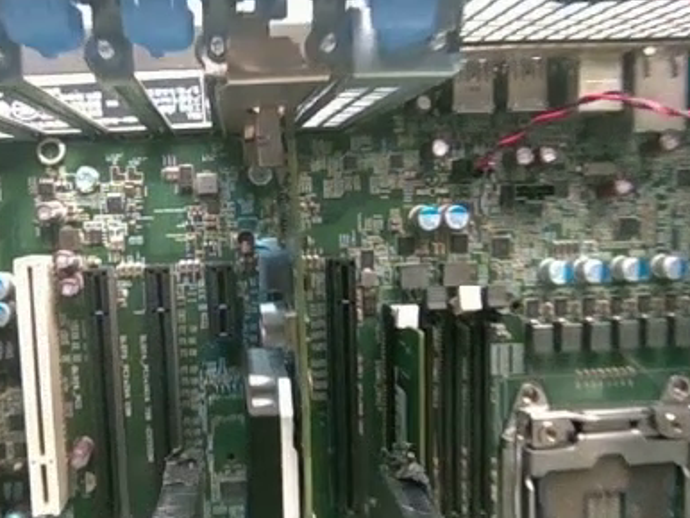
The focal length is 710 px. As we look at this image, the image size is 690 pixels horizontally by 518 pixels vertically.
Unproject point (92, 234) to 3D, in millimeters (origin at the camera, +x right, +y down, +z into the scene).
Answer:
(-85, -8, 229)

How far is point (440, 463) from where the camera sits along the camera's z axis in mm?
253

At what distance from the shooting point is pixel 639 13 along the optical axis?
184mm

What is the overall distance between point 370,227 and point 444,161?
3.4 cm

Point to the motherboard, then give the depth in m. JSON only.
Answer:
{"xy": [403, 222], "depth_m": 0.248}

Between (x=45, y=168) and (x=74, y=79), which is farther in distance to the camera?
(x=45, y=168)

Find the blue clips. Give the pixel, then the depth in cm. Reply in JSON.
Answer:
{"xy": [161, 15], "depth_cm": 11.5}

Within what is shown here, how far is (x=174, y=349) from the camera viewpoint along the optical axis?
9.29 inches

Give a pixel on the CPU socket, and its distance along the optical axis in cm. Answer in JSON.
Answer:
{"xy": [610, 472], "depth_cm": 26.5}

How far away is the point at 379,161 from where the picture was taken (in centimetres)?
24.5

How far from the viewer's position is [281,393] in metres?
0.174

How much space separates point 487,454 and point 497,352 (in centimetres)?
3.6

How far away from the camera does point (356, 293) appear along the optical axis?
9.54 inches

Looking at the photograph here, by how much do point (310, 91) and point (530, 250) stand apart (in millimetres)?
132

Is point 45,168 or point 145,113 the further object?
point 45,168

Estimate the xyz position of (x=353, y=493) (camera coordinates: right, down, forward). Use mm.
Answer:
(3, 83, 250)

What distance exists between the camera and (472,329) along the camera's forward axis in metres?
0.248

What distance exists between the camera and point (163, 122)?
20.4 centimetres

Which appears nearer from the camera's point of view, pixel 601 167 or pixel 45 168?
pixel 45 168

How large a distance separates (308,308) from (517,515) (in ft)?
0.341
